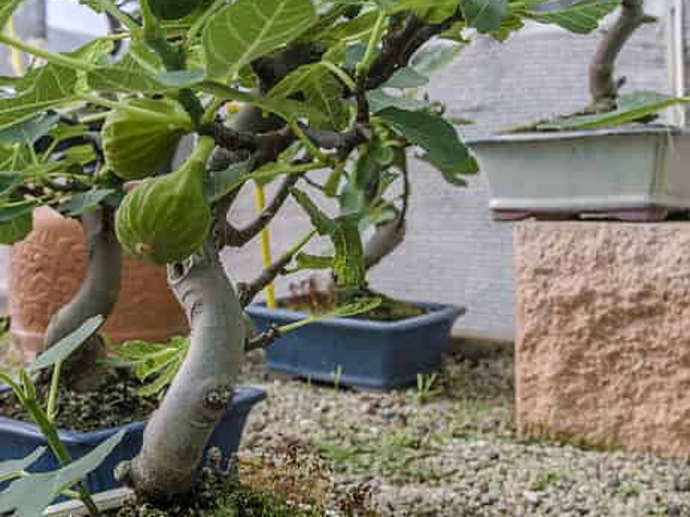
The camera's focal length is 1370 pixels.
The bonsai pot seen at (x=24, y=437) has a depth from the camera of 46.0 inches.
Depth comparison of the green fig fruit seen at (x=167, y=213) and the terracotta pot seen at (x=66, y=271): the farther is the terracotta pot.
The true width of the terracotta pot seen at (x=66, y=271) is 10.6 inches.
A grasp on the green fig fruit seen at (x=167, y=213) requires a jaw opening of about 1.7 inches.
